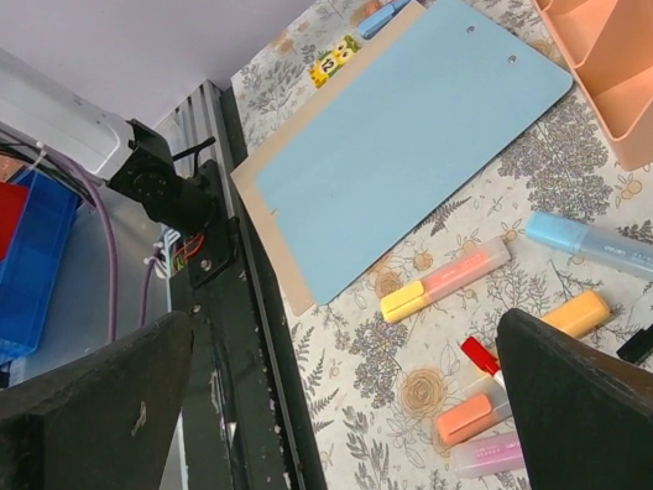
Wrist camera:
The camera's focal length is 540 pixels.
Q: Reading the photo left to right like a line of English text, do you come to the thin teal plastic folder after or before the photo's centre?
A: after
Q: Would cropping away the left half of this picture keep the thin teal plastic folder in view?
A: yes
